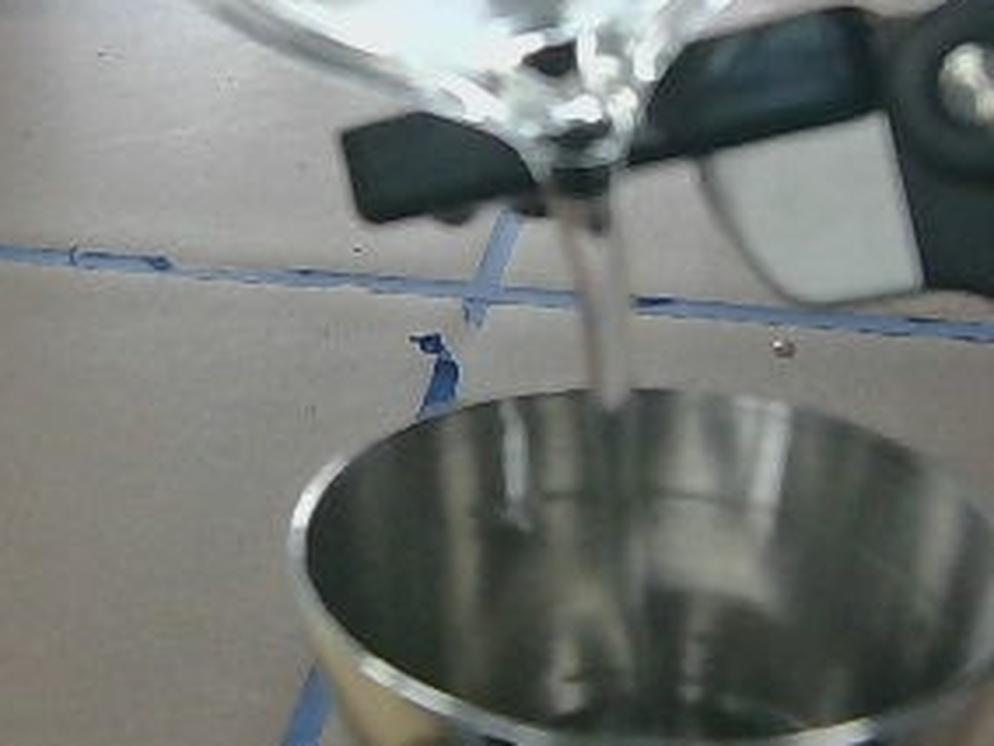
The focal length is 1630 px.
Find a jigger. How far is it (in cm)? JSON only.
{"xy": [656, 656], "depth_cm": 19.3}
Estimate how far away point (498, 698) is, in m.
0.19
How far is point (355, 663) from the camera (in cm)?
15.4
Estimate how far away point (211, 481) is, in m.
0.55
